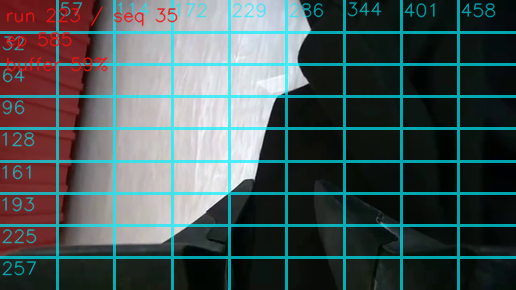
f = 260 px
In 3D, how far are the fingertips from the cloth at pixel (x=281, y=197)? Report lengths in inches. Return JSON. {"estimate_in": 2.9}
